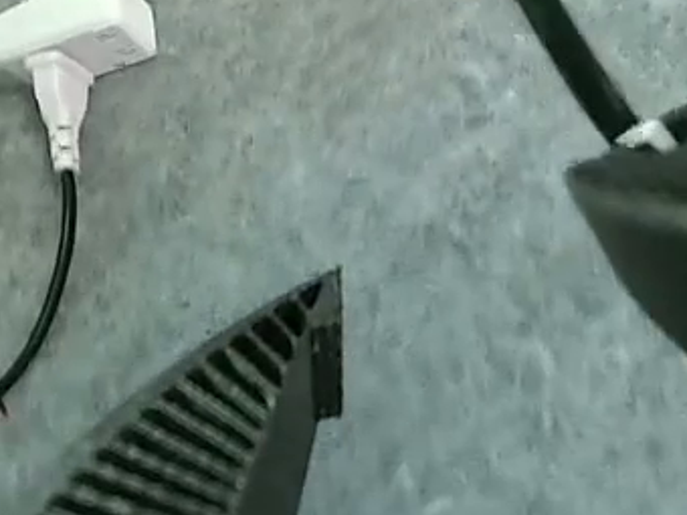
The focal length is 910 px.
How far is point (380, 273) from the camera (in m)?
0.264
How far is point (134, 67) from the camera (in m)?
0.318
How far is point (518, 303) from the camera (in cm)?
25.1
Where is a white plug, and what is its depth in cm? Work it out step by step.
Location: (71, 33)
Edges: (35, 93), (151, 19)
Span in pixels = sqrt((151 - 35)**2 + (93 - 19)**2) = 138 px
Actual span ~ 4.5 cm
Depth = focal length * actual span / span in pixels = 910 * 4.5 / 138 = 29.7 cm
